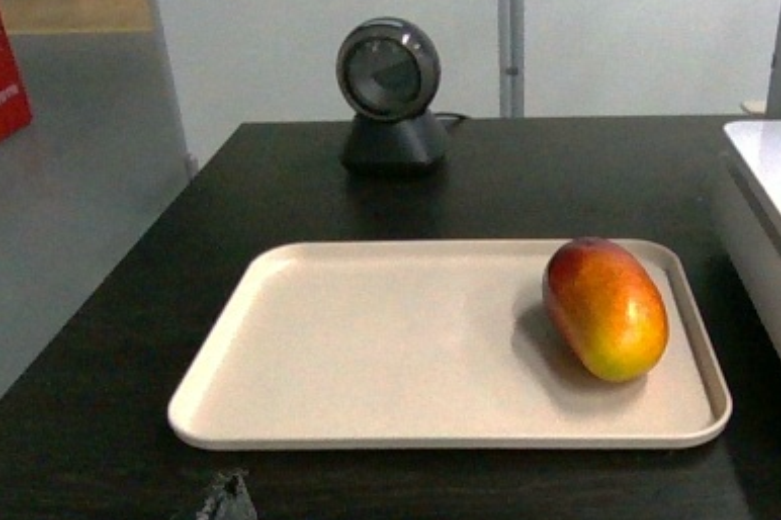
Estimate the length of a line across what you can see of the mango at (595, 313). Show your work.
Physical span ≈ 5.9 cm
Opposite edges: (563, 335), (651, 277)
Apparent span = √((651 − 563)² + (335 − 277)²) = 105 px
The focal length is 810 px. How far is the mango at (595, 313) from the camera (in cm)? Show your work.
Distance = focal length × physical span ÷ apparent span = 810 × 5.9 ÷ 105 = 45.5 cm
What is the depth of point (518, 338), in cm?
49.9
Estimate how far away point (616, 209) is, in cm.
66.5
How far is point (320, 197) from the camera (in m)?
0.70
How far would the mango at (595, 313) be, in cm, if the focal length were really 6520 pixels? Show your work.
Distance = focal length × physical span ÷ apparent span = 6520 × 5.9 ÷ 105 = 366.4 cm
